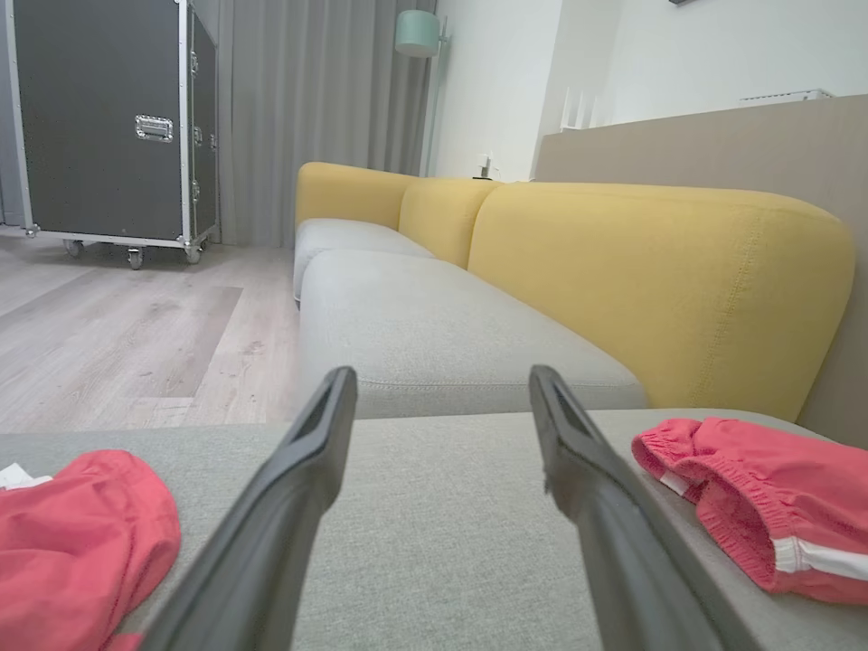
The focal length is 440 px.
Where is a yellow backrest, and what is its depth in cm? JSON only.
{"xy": [694, 277], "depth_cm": 75.0}
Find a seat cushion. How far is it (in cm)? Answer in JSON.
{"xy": [441, 340], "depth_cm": 72.9}
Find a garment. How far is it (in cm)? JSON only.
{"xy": [851, 525], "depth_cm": 25.7}
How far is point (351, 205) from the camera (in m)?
2.673
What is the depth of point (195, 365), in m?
1.317
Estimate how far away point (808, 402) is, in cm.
84.6
